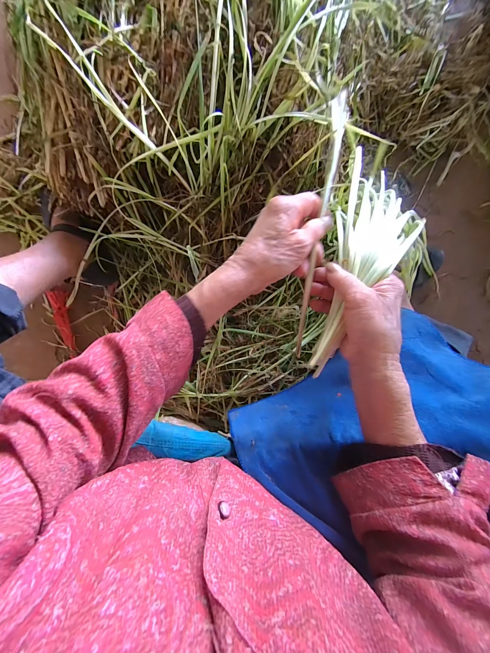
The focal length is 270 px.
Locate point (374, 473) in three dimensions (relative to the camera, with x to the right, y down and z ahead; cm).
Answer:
(11.3, 12.8, 23.7)

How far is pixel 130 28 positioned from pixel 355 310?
51.7 centimetres

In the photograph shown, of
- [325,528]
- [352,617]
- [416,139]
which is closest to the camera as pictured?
[352,617]

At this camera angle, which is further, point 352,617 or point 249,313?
point 249,313

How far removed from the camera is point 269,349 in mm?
538

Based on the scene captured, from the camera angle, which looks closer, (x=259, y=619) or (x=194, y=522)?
(x=259, y=619)

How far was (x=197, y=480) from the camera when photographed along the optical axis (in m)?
0.23

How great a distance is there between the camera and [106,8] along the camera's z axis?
1.259 feet

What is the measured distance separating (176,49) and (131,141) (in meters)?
0.14

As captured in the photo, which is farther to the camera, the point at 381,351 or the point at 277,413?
the point at 277,413

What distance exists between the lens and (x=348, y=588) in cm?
19.1

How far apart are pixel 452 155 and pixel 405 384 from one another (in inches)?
25.01

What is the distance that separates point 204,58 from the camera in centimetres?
38.9

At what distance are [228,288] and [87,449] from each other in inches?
6.38

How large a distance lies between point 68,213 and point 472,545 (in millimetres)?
697

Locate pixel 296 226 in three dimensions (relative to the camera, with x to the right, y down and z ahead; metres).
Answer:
(0.047, -0.092, 0.249)

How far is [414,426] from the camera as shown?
230 millimetres

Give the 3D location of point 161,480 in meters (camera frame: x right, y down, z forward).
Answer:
(-0.067, 0.123, 0.217)

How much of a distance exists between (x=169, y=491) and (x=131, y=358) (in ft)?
0.34

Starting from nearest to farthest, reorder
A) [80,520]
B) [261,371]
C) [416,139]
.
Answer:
[80,520] → [261,371] → [416,139]

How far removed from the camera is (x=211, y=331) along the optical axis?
540 mm

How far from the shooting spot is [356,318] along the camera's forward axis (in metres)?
0.24

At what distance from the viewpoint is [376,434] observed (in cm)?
24.5
